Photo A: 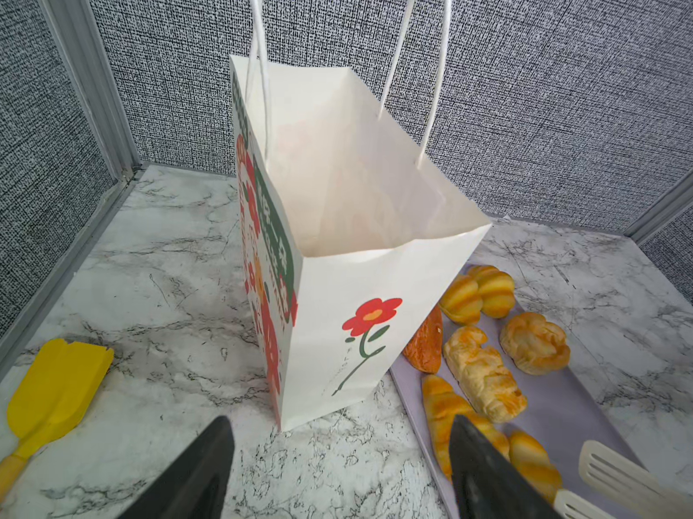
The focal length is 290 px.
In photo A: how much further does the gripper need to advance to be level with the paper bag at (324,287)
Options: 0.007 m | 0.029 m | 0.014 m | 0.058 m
0.058 m
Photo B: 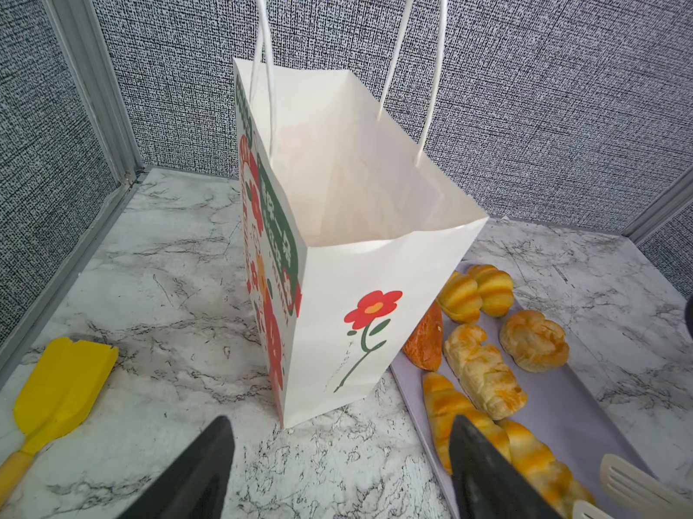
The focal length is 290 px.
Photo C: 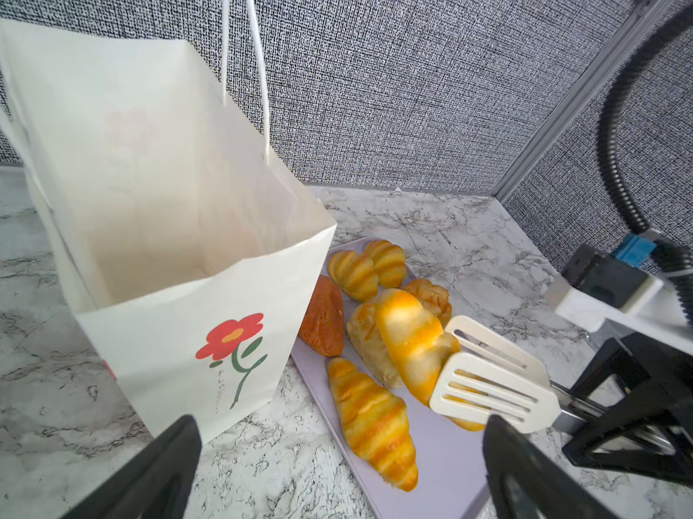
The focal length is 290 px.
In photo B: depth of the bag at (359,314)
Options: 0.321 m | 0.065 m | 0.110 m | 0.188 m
0.188 m
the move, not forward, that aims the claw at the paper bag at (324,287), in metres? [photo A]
left by 0.005 m / up by 0.017 m
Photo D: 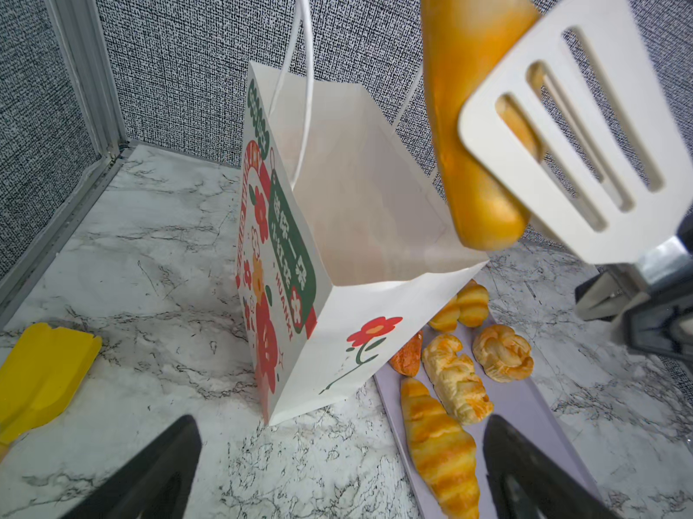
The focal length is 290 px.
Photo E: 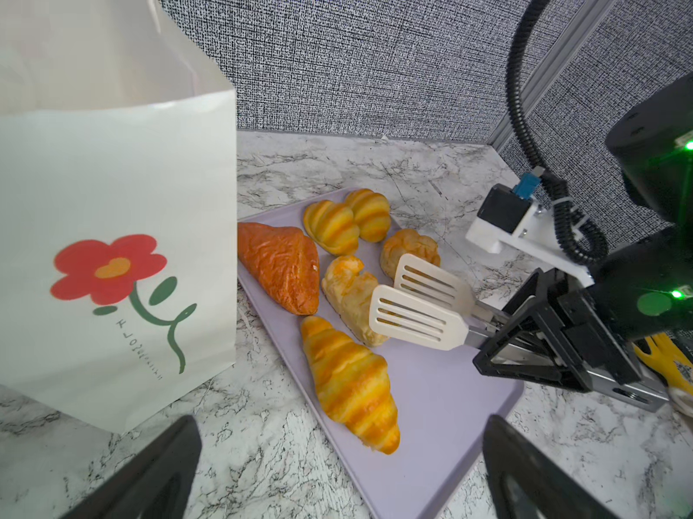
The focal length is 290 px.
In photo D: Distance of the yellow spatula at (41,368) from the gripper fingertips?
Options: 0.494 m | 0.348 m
0.348 m
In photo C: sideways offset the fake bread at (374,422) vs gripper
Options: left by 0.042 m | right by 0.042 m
right by 0.042 m
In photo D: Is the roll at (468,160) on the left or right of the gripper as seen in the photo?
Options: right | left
right
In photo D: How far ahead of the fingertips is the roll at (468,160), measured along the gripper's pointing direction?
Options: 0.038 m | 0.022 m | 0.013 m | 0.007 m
0.038 m
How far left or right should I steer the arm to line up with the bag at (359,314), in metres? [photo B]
right by 0.016 m
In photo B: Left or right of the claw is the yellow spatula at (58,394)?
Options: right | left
left
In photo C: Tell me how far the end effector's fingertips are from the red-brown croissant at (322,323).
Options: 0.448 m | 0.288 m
0.288 m
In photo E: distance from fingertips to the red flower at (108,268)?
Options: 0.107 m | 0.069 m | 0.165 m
0.107 m
